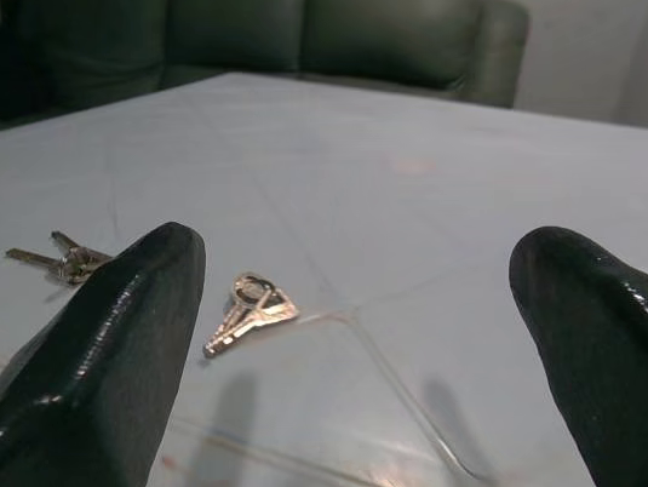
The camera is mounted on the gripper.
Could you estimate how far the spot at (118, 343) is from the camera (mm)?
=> ~63 millimeters
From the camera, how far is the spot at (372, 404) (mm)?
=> ~194 millimeters
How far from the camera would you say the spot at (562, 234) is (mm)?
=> ~91 millimeters
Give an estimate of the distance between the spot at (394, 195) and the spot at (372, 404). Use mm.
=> ~221 millimeters
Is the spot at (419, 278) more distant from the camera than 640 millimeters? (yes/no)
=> no
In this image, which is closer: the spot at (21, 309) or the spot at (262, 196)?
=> the spot at (21, 309)
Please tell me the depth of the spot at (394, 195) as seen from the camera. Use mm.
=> ~387 millimeters
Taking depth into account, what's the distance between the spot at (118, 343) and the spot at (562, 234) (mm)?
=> ~77 millimeters
